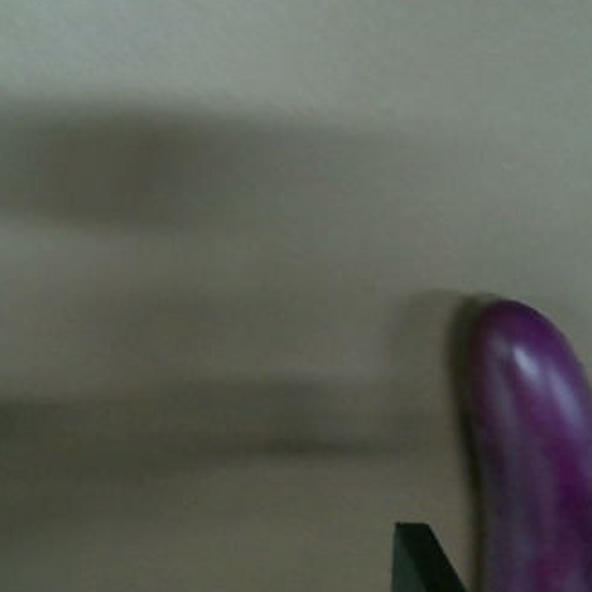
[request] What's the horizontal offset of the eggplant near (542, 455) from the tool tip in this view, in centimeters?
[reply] Right 10.6 centimeters
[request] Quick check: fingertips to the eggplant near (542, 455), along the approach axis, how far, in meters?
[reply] Approximately 0.052 meters
